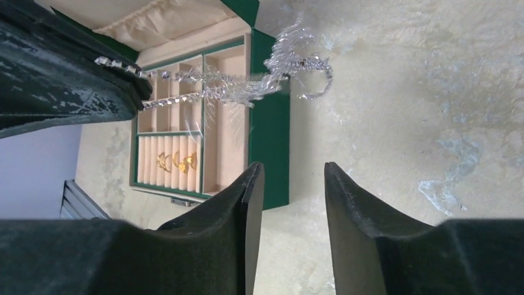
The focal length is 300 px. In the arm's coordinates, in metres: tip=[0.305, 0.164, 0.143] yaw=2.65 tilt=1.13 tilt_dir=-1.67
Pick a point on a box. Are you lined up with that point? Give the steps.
Box: at (187, 29)
Spot straight below the gripper: (391, 166)
Offset right in the image: about -0.191 m
Offset up in the image: about 0.146 m
Image right, in the arm's axes = (cos(yaw), sin(yaw)) = (cos(2.65), sin(2.65)) = (-0.882, 0.472)
Image up, in the arm's axes = (-sin(yaw), cos(yaw)) = (-0.472, -0.882)
Move = offset right * image right + offset up * image up = -0.191 * (-0.882, 0.472) + 0.146 * (-0.472, -0.882) = (0.100, -0.219) m
Goal = tip + move = (0.305, 0.164) + (0.100, -0.219) = (0.405, -0.055) m
Length of the move = sqrt(0.100^2 + (-0.219)^2) = 0.241 m
Lined up (within 0.02 m)? 0.241 >= 0.02, so no
